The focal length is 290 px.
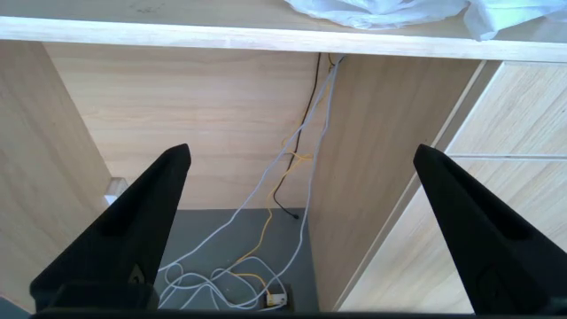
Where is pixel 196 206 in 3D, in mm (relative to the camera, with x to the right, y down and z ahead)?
(-333, 156, 1175)

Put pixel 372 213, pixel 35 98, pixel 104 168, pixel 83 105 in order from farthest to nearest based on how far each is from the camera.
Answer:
pixel 104 168, pixel 83 105, pixel 35 98, pixel 372 213

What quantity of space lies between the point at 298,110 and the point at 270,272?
57.8 centimetres

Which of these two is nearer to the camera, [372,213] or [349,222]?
[372,213]

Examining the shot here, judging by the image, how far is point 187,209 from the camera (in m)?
1.17

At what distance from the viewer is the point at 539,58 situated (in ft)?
0.95

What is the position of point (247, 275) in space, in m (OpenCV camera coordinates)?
(-0.113, 0.377, 1.036)

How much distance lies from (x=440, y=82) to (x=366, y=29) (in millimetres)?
155

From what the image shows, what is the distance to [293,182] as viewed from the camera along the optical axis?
107.7 centimetres

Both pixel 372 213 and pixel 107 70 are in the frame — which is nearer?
pixel 372 213

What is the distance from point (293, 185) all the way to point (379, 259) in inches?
22.01

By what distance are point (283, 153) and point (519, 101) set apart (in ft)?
2.27

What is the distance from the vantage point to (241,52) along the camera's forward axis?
732 millimetres

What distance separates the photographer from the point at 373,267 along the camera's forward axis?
581 millimetres

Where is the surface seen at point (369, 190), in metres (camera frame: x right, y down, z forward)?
(0.175, 0.044, 0.572)

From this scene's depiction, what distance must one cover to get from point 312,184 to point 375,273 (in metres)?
0.49

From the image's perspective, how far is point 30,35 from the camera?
25.1 centimetres

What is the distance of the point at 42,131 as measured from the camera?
697mm

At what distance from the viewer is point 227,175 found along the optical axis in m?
1.05

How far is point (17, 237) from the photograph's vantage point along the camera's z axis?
0.64m

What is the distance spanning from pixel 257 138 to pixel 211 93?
0.663ft

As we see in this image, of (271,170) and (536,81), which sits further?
(271,170)

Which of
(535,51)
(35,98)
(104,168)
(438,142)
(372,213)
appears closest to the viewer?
(535,51)
